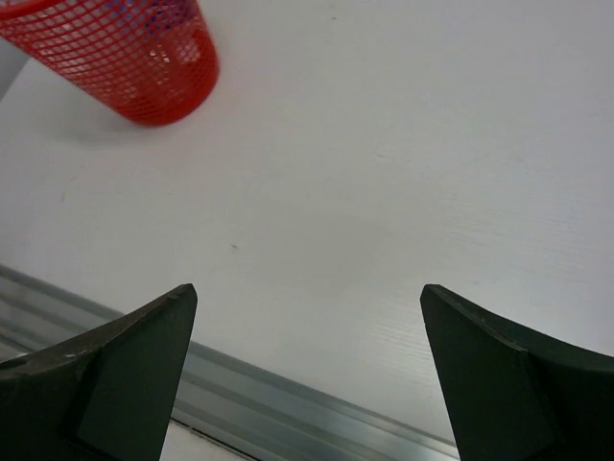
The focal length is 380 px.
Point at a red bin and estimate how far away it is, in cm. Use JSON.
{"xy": [141, 55], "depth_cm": 44.8}
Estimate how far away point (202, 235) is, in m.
0.469
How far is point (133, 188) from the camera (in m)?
0.524
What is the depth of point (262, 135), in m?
0.505
